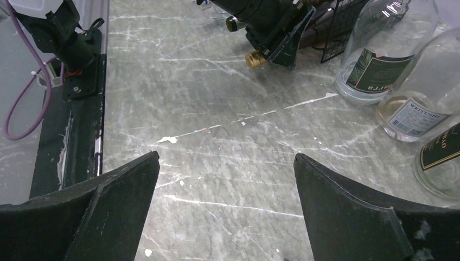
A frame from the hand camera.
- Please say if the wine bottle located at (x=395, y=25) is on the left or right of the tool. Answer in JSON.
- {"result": "right"}
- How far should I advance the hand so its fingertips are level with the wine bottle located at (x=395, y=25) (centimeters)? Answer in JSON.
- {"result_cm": 21.1}
